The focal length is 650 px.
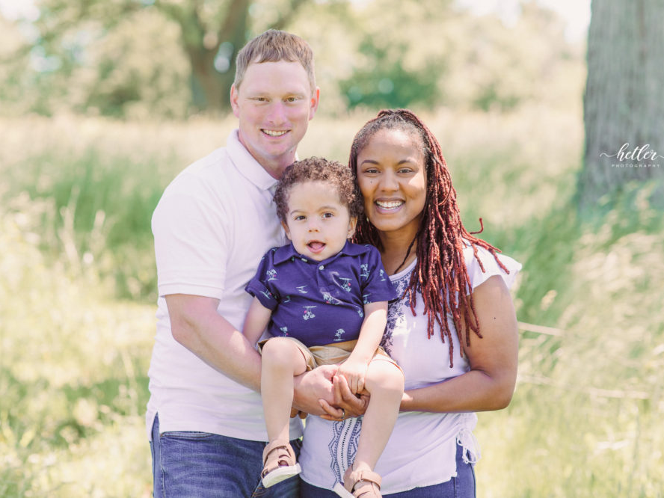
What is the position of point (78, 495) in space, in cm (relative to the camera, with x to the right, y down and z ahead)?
(-119, 116, 305)

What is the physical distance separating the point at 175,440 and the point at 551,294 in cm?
226

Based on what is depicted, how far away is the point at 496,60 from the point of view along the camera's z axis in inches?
1399

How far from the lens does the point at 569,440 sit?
3.20 meters

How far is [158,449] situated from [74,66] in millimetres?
28136

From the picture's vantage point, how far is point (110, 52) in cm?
2801

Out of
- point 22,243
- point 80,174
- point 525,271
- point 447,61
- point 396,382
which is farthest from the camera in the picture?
point 447,61

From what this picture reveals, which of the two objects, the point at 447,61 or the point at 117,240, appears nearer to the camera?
the point at 117,240

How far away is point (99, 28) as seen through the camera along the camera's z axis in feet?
62.7

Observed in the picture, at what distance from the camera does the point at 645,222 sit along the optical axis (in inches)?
185

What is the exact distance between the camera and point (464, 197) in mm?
6636

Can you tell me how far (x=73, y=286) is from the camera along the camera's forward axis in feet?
17.0

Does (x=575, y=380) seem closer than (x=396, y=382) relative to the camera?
No

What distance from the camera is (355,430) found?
83.6 inches

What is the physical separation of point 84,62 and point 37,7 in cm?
1416

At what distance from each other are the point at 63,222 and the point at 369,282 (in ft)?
16.2

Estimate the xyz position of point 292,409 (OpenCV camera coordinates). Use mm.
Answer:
(-130, 529, 2156)

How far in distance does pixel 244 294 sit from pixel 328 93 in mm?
30196

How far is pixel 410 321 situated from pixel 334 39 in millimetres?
21569

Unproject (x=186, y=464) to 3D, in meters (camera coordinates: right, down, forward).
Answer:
(-0.48, 0.71, 2.15)

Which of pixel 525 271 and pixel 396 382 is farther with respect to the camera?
pixel 525 271

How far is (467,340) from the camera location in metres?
2.18

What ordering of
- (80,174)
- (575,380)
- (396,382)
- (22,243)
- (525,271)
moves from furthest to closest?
(80,174) > (22,243) > (525,271) > (575,380) > (396,382)
